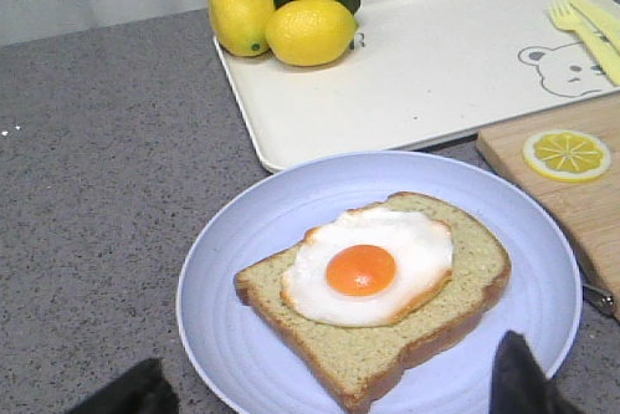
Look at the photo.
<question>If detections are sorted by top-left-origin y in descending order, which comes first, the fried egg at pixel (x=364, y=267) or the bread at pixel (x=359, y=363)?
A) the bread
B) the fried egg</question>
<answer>A</answer>
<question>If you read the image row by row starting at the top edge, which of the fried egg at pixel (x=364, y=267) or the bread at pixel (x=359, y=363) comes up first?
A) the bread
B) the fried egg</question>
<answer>B</answer>
